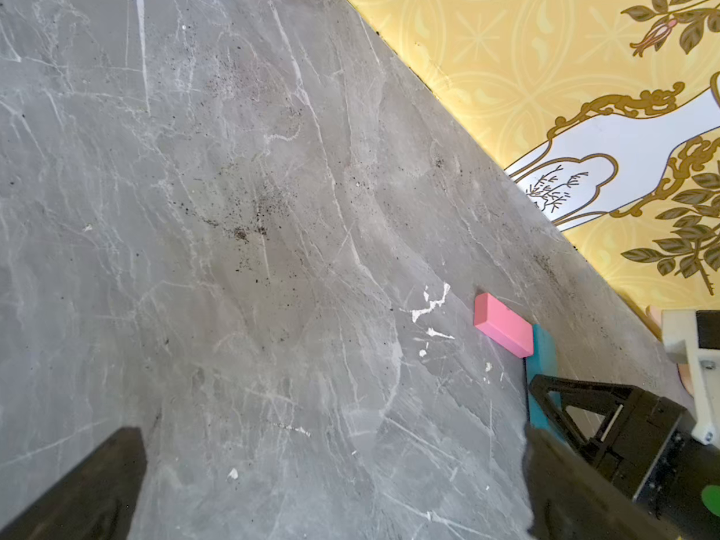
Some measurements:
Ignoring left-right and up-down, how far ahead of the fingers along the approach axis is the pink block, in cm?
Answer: 20.3
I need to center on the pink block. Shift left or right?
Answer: right
